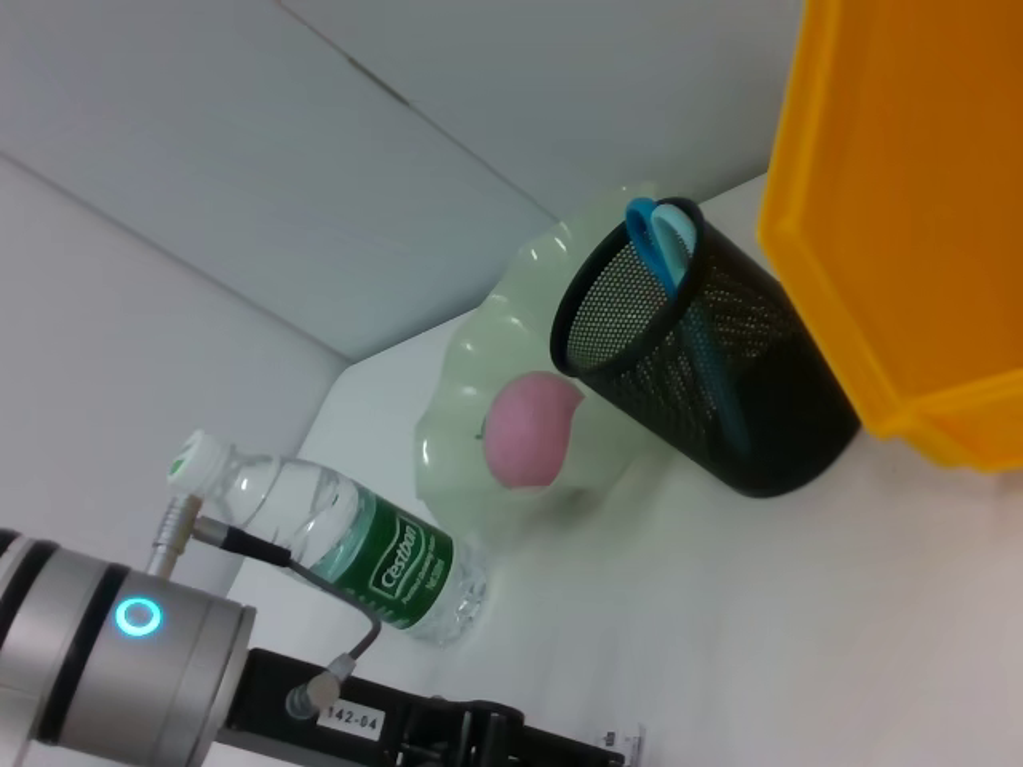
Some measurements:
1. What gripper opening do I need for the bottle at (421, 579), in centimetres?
That'd be about 4.9cm.
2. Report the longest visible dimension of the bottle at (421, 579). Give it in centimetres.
close to 17.7cm
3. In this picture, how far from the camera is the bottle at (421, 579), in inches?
Somewhere near 20.3in.
